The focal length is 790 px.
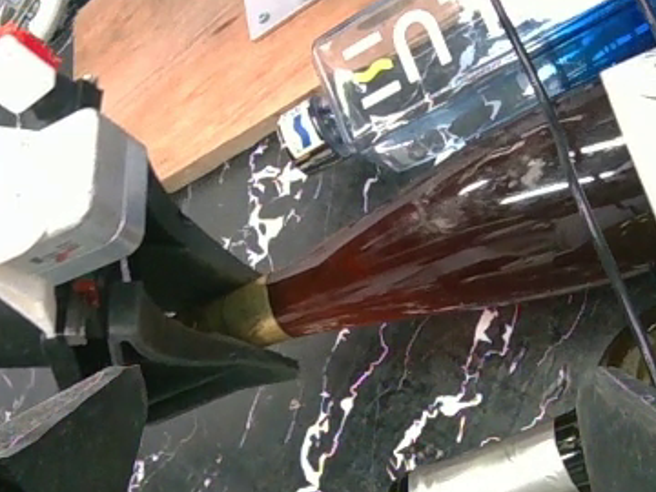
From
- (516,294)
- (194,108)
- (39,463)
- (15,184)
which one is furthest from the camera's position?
(194,108)

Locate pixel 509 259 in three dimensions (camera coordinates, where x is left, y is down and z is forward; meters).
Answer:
(-0.067, 0.005, 0.289)

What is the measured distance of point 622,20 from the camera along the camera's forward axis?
0.32 metres

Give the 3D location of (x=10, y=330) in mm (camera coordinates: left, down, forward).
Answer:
(115, 31, 290)

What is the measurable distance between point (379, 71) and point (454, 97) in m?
0.04

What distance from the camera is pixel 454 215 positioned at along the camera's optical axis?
0.29 meters

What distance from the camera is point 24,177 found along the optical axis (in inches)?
9.38

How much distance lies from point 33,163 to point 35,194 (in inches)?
0.43

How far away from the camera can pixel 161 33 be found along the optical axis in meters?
0.58

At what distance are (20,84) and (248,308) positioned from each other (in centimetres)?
14.0

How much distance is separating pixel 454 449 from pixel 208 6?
360mm

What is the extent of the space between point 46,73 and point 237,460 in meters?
0.24

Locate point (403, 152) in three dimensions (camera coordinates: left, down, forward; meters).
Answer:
(-0.036, -0.043, 0.369)

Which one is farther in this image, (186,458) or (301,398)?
(186,458)

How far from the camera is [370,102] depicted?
348 millimetres

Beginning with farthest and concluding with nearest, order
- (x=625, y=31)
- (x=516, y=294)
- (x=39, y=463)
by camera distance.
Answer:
(x=625, y=31), (x=516, y=294), (x=39, y=463)

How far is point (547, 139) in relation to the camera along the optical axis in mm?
277

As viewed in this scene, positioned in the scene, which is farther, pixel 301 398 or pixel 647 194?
pixel 301 398

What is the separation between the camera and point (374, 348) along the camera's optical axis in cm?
38.9

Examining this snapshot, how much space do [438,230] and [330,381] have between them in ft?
0.43

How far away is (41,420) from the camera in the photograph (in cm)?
11.3

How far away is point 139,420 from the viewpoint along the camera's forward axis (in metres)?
0.15

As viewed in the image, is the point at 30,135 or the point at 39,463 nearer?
the point at 39,463
